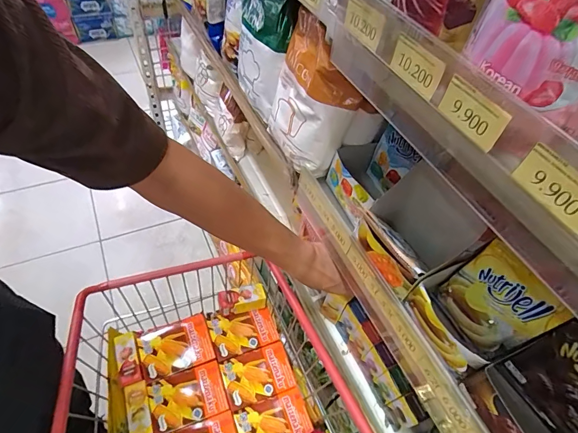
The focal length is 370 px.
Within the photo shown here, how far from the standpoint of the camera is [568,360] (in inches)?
14.19

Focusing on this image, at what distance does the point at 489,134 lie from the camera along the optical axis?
241 millimetres

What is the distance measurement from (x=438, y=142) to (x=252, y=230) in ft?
0.728

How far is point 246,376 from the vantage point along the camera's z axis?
0.670 metres

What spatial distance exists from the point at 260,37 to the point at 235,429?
24.86 inches

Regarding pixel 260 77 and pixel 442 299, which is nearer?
pixel 442 299

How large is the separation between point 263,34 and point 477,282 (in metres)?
0.436

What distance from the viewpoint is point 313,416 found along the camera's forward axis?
2.132ft

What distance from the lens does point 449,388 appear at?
0.373 metres

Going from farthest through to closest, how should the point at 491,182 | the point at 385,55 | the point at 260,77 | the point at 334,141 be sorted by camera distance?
the point at 260,77
the point at 334,141
the point at 385,55
the point at 491,182

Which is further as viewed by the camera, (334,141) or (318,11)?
(334,141)

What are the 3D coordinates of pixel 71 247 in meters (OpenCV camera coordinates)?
(-0.912, 0.129, 1.515)

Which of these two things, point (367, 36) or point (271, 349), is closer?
point (367, 36)

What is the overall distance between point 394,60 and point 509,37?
0.307ft

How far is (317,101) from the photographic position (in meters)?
0.465

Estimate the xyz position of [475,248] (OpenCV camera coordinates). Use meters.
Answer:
(0.218, 0.037, 0.433)

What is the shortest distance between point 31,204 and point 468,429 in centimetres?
177.1

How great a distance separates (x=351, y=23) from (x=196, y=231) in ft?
4.536

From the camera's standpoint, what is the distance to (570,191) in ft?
0.680

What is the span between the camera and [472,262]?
1.398 ft

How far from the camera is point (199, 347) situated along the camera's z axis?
676 mm

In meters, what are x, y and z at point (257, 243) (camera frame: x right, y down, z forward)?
(-0.039, 0.033, 0.444)

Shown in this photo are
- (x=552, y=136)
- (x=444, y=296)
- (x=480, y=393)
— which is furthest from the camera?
(x=444, y=296)
